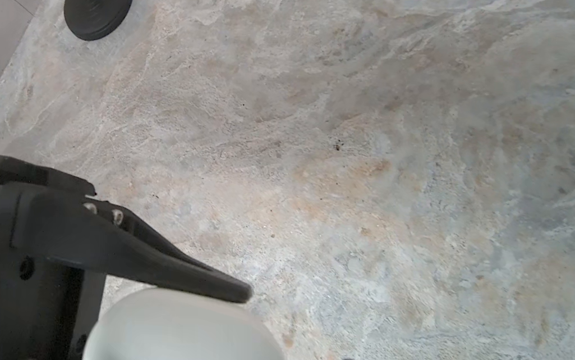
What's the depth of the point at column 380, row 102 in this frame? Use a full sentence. Measured from the camera, the point at column 380, row 102 is 42.8 centimeters away.
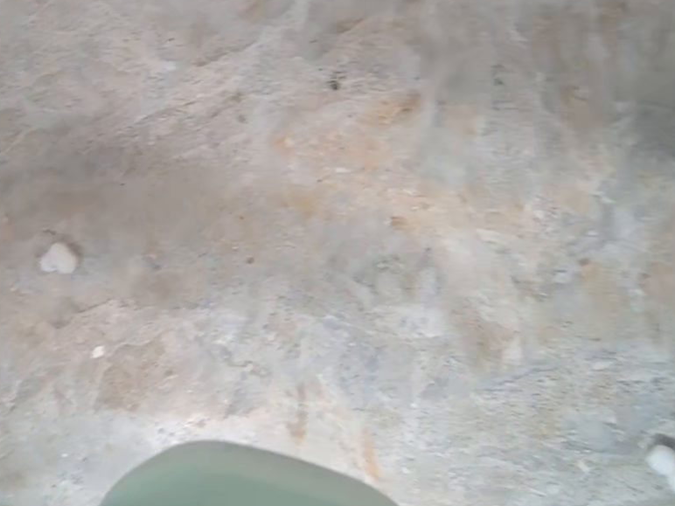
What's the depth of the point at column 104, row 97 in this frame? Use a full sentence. Measured from the camera, the point at column 104, row 97 is 37.5 centimeters away.
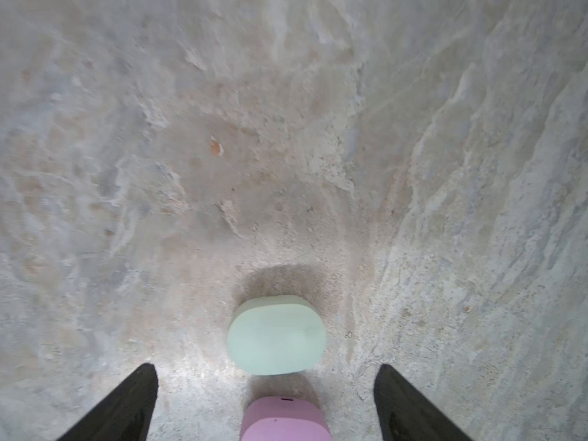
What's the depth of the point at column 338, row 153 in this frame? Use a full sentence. Measured from the camera, the point at column 338, row 153 is 17.2 centimeters away.
